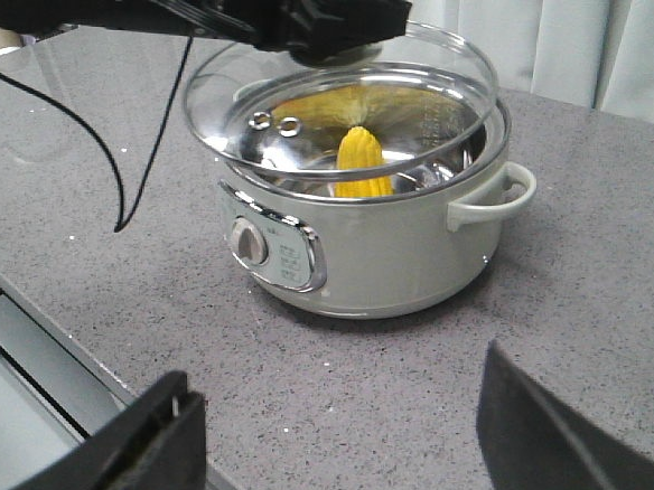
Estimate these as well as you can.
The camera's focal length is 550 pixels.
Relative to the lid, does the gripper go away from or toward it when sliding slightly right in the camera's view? Away from
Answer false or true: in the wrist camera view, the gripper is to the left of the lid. False
